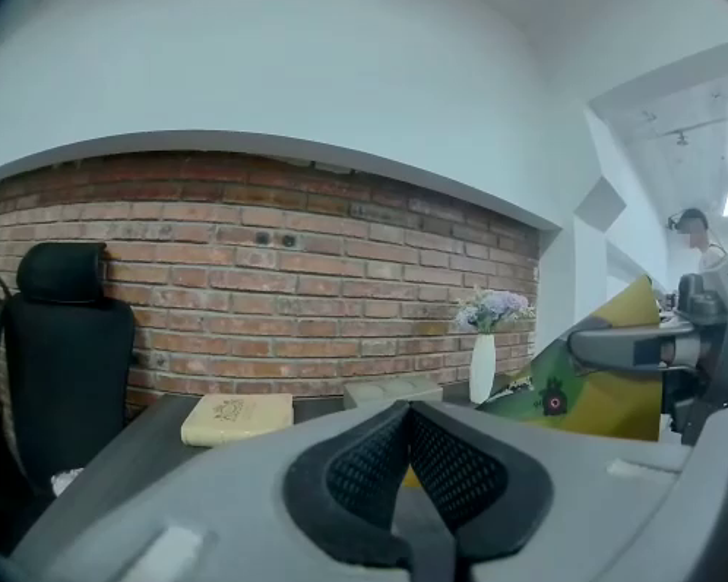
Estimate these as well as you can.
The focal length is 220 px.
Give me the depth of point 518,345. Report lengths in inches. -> Roughly 32.0 in from the viewpoint.
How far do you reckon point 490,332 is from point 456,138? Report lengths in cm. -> I get 61.5 cm.
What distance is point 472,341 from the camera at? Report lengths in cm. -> 74.8 cm.
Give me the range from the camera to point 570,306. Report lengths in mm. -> 683 mm.
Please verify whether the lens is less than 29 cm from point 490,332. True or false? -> false
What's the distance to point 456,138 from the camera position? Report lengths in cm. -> Estimated at 57.1 cm.
